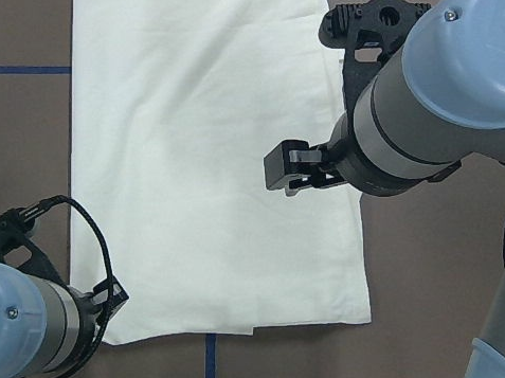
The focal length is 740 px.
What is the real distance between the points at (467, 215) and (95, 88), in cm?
45.3
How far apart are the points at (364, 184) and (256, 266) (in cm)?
29.5
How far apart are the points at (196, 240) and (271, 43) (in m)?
0.263
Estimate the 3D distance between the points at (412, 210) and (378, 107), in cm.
41.6
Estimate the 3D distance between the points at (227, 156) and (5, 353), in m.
0.445
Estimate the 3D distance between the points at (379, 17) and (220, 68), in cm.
38.8
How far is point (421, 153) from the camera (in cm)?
44.2
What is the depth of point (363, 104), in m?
0.485
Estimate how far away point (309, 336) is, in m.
0.789
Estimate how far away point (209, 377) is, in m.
0.774
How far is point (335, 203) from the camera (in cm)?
82.8
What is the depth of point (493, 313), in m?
0.418
